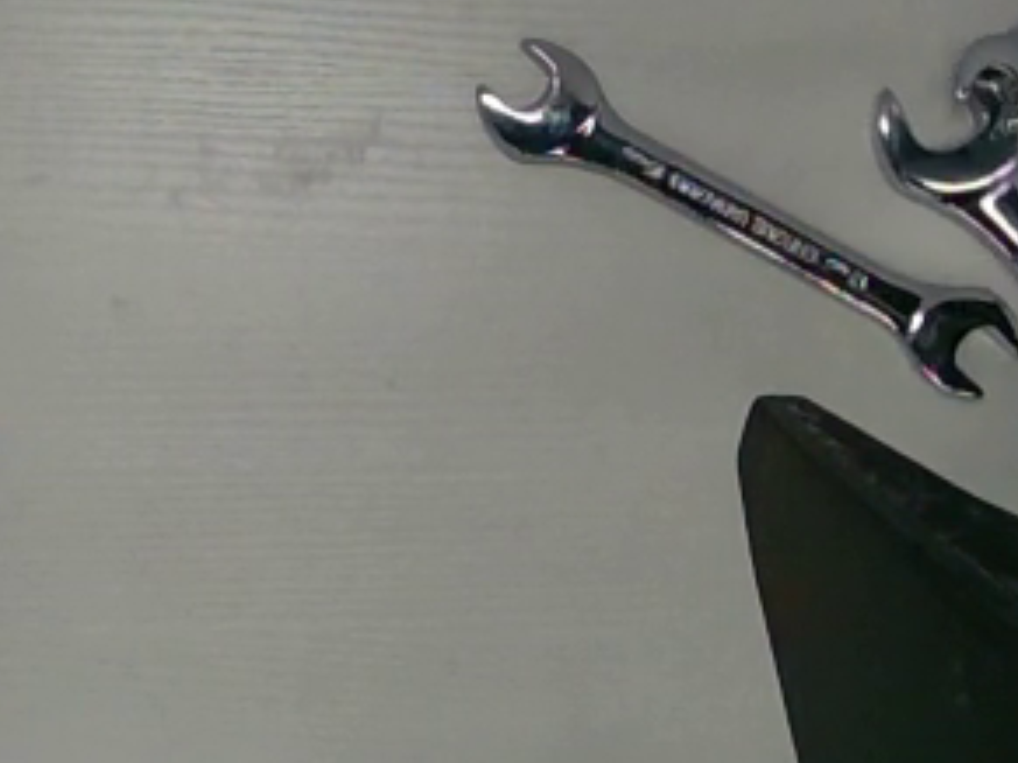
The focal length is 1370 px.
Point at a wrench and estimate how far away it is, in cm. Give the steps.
Pixel: (571, 124)
Opposite edges: (536, 101), (967, 334)
Span in the image = √((967 − 536)² + (334 − 101)²) = 490 px
True span ≈ 12.8 cm
Distance = focal length × true span ÷ span in the image = 1370 × 12.8 ÷ 490 = 35.8 cm
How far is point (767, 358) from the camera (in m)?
0.360
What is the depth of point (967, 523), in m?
0.103
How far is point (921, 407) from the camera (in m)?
0.357
